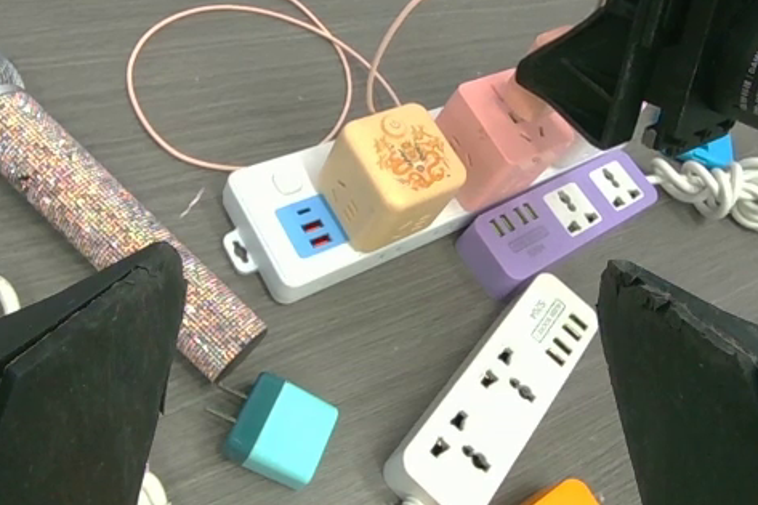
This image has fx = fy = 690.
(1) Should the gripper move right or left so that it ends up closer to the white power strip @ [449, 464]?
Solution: Right.
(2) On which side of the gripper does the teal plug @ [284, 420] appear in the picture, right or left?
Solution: Left.
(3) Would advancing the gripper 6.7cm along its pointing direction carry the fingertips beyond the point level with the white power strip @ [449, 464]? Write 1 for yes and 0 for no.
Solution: 1
